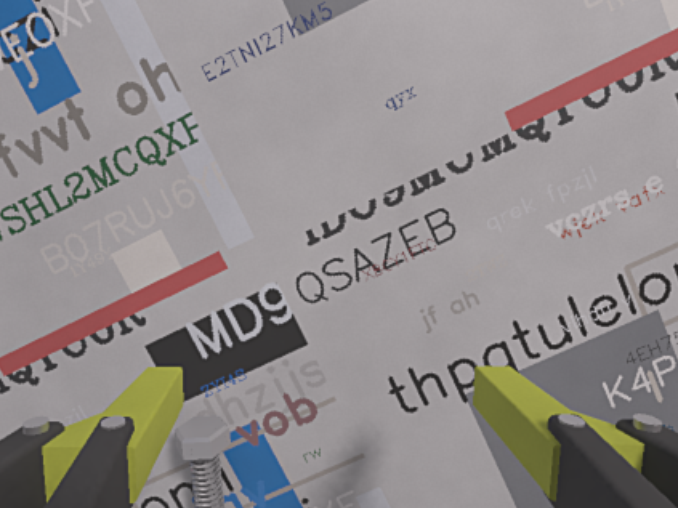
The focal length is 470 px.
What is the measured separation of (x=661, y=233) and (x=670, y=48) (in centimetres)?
6.6

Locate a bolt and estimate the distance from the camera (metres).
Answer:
[209,502], 0.177 metres

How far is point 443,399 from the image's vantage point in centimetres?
19.4

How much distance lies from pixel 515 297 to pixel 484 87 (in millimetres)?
80

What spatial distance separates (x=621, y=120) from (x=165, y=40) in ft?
0.55

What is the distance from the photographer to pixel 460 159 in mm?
179

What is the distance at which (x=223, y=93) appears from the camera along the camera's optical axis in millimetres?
168

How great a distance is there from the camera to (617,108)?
18.0 centimetres

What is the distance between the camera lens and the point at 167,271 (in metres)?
0.18

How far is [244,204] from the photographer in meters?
0.17

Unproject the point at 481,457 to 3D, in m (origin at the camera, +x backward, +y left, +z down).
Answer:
(-0.199, -0.058, 0.083)

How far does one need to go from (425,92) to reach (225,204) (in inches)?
3.34

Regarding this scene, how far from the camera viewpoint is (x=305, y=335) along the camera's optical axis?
7.29 inches

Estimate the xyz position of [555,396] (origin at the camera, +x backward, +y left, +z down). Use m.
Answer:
(-0.197, -0.086, 0.057)

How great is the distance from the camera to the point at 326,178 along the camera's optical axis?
0.18 metres
